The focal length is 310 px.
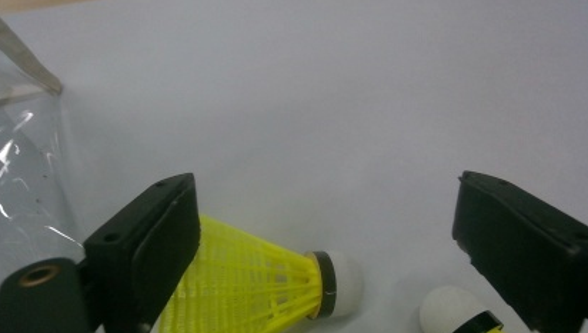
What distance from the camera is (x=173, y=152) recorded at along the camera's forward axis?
18.0 centimetres

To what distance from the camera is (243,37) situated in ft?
0.800

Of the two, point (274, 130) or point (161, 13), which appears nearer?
point (274, 130)

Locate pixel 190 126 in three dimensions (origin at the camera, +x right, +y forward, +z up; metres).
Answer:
(-0.064, 0.191, 0.024)

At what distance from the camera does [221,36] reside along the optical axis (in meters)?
0.244

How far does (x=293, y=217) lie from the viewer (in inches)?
6.33

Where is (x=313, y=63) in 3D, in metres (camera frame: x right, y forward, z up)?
(0.014, 0.231, 0.076)

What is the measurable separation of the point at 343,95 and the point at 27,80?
0.649 ft

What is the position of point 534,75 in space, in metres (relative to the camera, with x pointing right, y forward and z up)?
(0.187, 0.238, 0.071)

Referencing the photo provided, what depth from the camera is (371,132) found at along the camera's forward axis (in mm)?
196

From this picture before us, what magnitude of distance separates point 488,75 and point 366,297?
19.8 cm

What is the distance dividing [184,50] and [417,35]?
0.619ft

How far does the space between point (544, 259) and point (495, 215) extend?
0.048ft

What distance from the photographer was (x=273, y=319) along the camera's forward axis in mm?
104

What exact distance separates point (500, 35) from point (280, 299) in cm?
29.0

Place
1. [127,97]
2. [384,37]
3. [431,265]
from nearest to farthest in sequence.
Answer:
[431,265] < [127,97] < [384,37]

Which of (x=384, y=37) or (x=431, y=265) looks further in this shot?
(x=384, y=37)

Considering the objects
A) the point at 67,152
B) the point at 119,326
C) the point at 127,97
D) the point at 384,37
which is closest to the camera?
the point at 119,326

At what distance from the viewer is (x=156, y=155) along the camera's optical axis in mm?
178

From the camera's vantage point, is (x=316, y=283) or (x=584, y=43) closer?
(x=316, y=283)

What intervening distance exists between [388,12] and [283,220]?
0.222 metres

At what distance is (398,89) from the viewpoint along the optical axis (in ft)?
0.723

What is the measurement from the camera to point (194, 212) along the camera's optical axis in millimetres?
88
